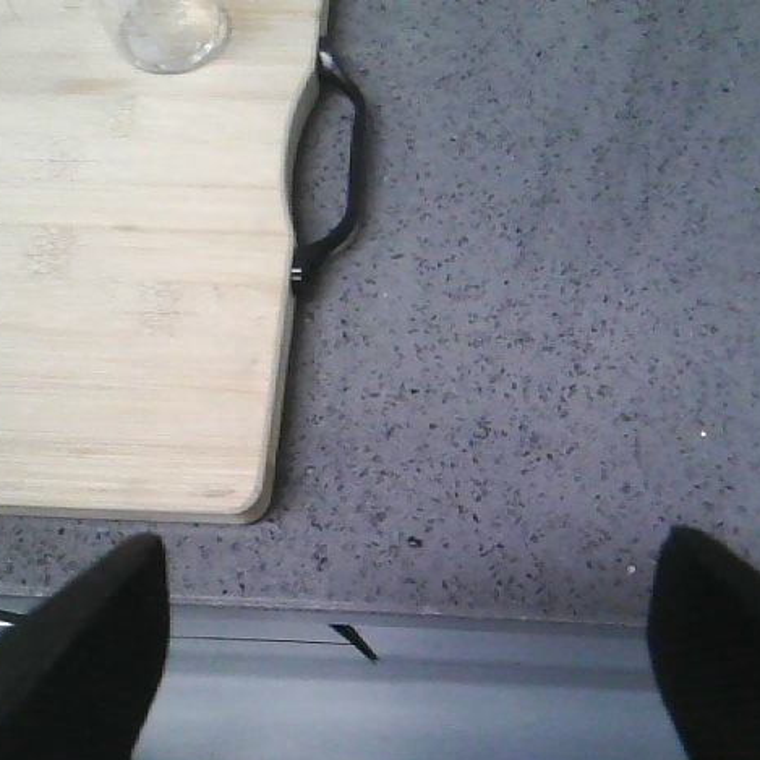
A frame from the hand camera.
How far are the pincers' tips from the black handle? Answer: The black handle is 184 mm away.
